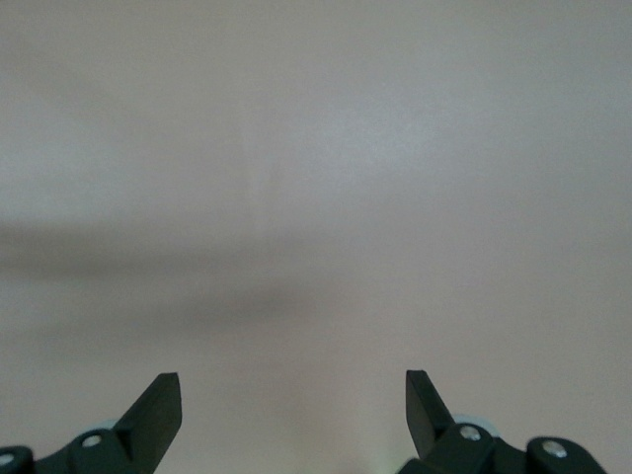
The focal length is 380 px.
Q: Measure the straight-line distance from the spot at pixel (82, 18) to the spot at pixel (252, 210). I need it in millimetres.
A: Just about 399 mm.
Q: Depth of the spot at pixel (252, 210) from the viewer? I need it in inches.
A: It's about 25.0 in away.
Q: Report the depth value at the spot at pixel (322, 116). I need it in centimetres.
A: About 61.2 cm.
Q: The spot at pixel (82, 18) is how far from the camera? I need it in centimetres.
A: The camera is 59.3 cm from the spot at pixel (82, 18).
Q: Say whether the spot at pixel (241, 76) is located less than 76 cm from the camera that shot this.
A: yes
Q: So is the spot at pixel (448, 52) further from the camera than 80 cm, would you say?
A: no
